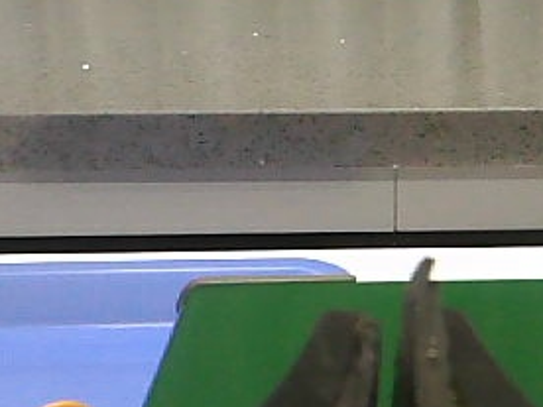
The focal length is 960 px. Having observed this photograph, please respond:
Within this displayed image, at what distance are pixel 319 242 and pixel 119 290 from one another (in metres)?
0.150

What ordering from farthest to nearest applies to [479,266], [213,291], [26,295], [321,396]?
[479,266] → [26,295] → [213,291] → [321,396]

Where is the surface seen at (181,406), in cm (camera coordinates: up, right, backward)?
(-7.5, -3.2, -37.1)

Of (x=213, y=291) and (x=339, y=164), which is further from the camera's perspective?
(x=339, y=164)

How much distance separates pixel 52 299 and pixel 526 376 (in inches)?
11.25

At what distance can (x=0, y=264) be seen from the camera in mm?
563

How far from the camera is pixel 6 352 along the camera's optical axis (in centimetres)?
53.4

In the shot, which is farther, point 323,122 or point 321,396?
point 323,122

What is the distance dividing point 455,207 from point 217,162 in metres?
0.156

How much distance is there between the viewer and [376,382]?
0.105 m

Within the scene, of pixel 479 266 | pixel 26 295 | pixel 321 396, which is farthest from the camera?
pixel 479 266

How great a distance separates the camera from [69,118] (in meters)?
0.613

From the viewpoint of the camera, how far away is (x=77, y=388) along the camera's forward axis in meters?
0.498

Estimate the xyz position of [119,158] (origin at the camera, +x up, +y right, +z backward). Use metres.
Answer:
(0.029, -0.095, -0.623)

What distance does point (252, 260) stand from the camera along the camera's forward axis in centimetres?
55.1

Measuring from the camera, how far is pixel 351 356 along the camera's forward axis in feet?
0.327

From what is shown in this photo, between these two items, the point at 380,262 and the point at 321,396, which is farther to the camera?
the point at 380,262

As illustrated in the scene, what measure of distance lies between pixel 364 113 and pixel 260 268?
0.400ft

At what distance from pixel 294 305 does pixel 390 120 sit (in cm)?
20.5

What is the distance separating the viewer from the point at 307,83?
657mm

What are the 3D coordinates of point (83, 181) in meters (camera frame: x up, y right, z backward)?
(0.014, -0.118, -0.635)

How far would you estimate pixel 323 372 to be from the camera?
0.317 feet
